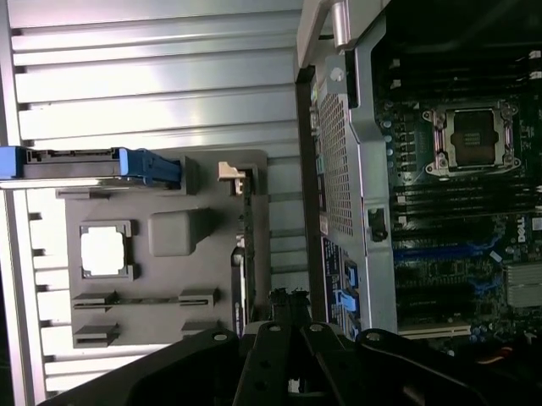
What distance separates the point at column 455, row 248 from the camera? Answer: ~13.4 inches.
depth from camera for the point at column 139, row 161 Answer: ~8.2 inches.
quick check: the point at column 375, row 44 or the point at column 507, row 38 closer to cam? Answer: The point at column 375, row 44.
What distance is the point at column 439, row 127 from the camera at? Answer: ~13.4 inches.
I want to know how far the point at column 139, row 161 is from the point at column 455, row 248. Answer: ~12.2 inches.
At what distance from the camera does the point at column 537, row 192 appear? Answer: ~13.4 inches.
Guess how far the point at column 541, row 331 is from the lens. Answer: ~13.9 inches.
